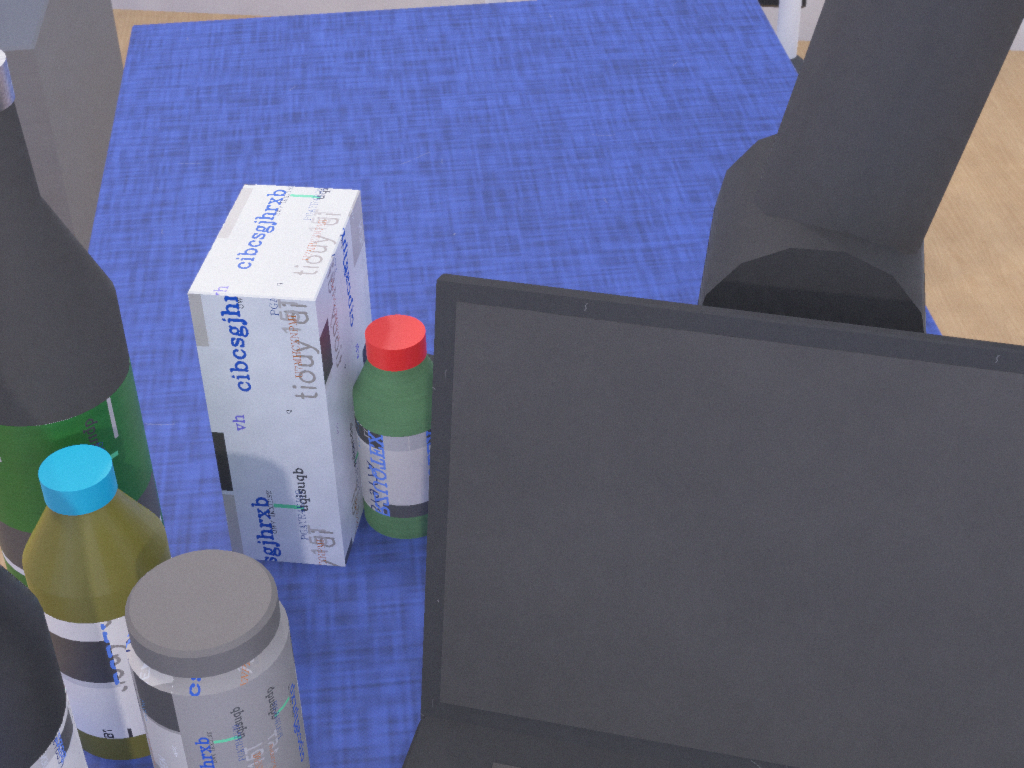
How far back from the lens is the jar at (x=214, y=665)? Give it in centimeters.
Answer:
59.8 centimetres.
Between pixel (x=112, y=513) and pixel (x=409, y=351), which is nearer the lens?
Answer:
Pixel (x=112, y=513).
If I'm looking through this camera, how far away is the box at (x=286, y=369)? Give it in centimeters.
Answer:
74.5 centimetres.
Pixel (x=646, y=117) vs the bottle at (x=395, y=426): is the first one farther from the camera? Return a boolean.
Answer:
True
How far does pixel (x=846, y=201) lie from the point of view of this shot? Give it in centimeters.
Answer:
66.3 centimetres.
